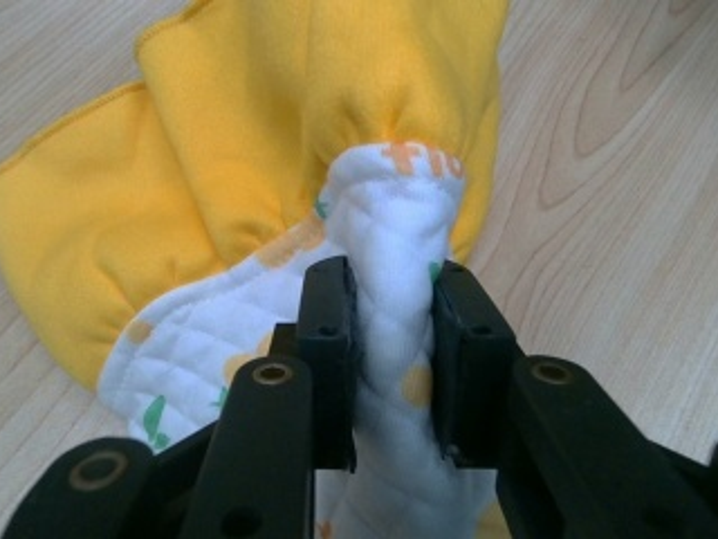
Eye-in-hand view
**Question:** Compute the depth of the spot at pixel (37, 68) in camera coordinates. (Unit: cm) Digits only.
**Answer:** 18.1

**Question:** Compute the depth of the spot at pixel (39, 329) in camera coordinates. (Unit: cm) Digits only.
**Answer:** 14.3

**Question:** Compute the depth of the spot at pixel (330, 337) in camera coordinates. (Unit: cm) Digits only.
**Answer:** 7.5

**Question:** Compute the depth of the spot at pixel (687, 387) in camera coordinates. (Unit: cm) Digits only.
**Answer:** 17.8

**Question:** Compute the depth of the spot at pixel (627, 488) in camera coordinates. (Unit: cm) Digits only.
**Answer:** 5.2

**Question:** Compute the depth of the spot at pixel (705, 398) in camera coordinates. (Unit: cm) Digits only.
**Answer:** 17.7

